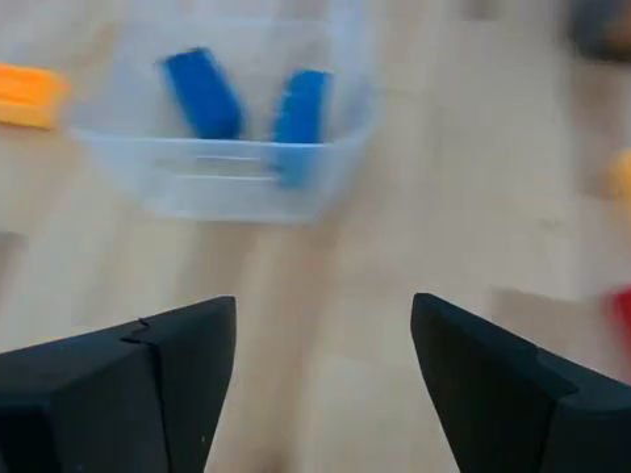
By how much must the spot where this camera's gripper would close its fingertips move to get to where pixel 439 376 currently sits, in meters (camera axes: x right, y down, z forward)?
(0.024, 0.010, -0.018)

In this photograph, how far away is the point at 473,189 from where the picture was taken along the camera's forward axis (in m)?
0.276

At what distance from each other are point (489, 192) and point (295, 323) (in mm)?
150

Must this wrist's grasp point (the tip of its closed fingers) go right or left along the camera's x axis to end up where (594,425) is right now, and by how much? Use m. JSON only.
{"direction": "right", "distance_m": 0.031}

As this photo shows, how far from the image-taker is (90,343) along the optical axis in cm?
6.0

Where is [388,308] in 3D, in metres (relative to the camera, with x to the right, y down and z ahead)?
(0.040, 0.039, 0.237)

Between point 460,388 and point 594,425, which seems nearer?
point 594,425

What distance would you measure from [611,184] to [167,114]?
11.67 inches

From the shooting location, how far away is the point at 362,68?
318 mm

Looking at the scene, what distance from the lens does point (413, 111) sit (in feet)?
0.994

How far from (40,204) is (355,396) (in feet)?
0.712

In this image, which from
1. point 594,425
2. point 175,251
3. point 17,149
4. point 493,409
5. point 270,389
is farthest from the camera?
point 17,149

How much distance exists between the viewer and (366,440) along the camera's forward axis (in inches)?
8.11

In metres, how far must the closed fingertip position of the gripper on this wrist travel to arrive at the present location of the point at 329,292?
0.129

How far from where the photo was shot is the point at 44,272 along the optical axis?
9.05 inches

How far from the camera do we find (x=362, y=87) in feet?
1.018

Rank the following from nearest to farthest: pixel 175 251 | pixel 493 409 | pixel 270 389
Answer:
pixel 493 409 < pixel 270 389 < pixel 175 251

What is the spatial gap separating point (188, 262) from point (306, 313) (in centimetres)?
7.4

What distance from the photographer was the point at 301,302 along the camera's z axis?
23.5cm

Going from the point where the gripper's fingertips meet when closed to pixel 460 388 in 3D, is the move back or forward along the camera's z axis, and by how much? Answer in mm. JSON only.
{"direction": "back", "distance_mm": 26}

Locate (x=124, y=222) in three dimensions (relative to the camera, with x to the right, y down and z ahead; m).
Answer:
(-0.115, -0.008, 0.247)

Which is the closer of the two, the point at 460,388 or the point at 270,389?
the point at 460,388

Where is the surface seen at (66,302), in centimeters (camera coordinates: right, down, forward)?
(-13.7, 3.7, 22.4)

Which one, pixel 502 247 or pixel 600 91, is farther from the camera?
pixel 600 91

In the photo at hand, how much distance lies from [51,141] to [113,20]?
12.2 cm

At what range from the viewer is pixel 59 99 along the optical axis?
27.4 cm

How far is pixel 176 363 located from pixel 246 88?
268 mm
